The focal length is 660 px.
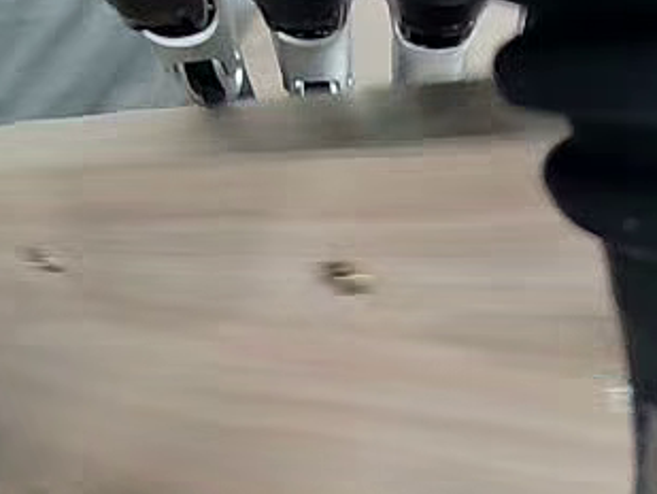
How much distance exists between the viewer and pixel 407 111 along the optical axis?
0.403ft

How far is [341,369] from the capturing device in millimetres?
173

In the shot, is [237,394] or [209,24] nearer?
[209,24]

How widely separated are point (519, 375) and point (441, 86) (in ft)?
0.200

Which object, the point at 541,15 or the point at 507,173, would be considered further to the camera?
the point at 507,173

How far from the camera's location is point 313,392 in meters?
0.191

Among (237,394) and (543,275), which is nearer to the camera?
(543,275)

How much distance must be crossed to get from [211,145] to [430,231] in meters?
0.047

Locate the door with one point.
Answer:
[207, 354]

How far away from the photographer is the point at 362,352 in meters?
0.160

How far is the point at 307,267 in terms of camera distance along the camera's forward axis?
0.478 feet

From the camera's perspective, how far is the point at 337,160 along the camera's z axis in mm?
121

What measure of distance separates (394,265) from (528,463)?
0.249 feet

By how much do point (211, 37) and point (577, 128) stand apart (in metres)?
0.092

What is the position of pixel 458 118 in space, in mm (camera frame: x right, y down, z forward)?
(22, -21, 113)

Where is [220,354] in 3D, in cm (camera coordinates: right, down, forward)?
(-3.2, 3.2, 19.7)

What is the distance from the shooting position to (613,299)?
7.1 centimetres

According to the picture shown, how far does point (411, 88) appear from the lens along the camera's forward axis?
127 millimetres
